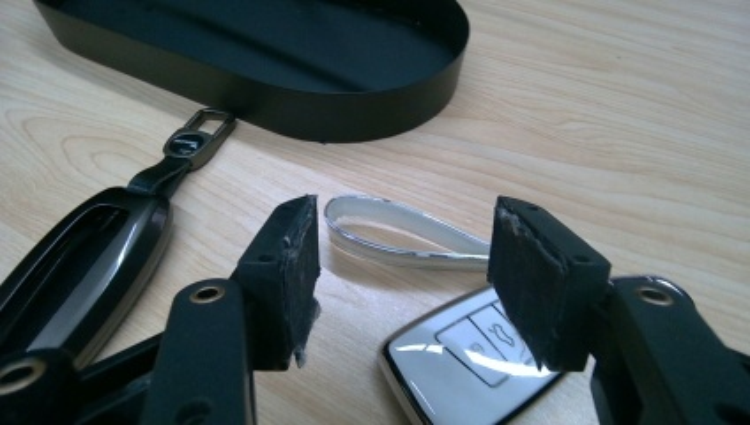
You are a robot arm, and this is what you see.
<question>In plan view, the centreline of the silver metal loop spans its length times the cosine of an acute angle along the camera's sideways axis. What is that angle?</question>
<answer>13°</answer>
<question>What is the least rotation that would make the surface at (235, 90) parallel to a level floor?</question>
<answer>90°</answer>
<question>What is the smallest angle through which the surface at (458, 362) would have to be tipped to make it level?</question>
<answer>3°</answer>
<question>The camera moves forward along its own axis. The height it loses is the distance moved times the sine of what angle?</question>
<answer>51°</answer>
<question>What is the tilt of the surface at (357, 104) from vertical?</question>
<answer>3°</answer>
